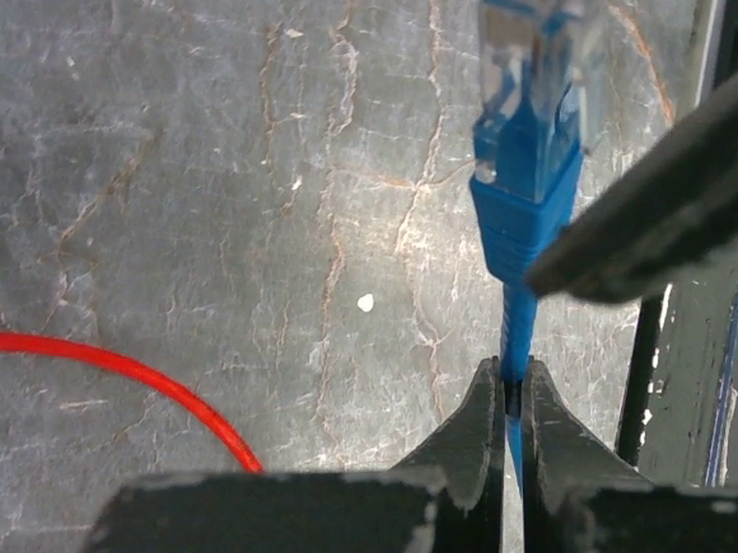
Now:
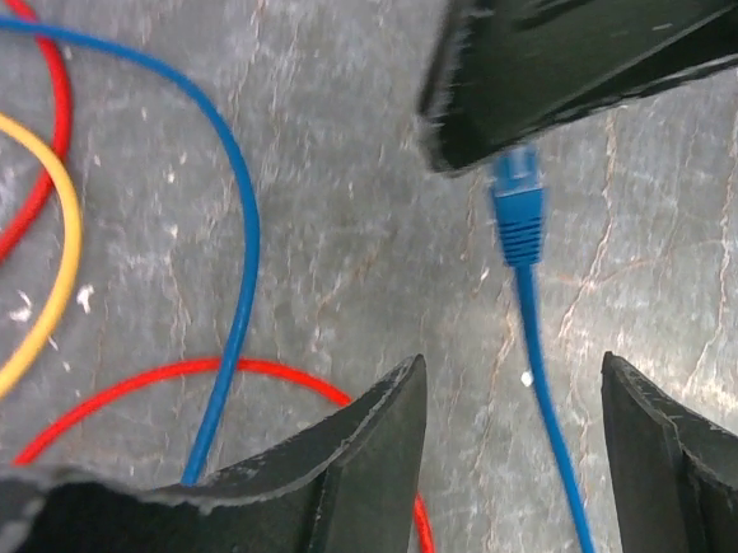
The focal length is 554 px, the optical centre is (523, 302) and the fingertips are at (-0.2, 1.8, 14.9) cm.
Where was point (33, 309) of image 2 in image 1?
out of view
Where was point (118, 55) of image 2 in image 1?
out of view
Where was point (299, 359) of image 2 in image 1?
[41, 320]
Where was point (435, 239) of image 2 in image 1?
[223, 140]
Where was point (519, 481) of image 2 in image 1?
[370, 417]
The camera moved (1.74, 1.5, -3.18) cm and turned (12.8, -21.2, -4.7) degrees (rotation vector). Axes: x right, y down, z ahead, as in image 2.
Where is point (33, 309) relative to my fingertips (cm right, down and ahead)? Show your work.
Match in image 1: out of view, so can't triangulate
Estimated depth ≈ 23.9 cm
Right of the camera ≈ -21.4 cm
Down from the camera ≈ 0.3 cm
Offset = (right, down, depth) − fingertips = (-21.4, 0.3, 23.9) − (-0.2, 1.8, 14.9) = (-21.2, -1.5, 9.0) cm
Between the fingers? no
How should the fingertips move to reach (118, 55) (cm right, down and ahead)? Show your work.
Match in image 1: out of view, so can't triangulate
Estimated depth ≈ 25.1 cm
Right of the camera ≈ -18.6 cm
Down from the camera ≈ -11.4 cm
Offset = (right, down, depth) − fingertips = (-18.6, -11.4, 25.1) − (-0.2, 1.8, 14.9) = (-18.4, -13.2, 10.2) cm
Between the fingers? no
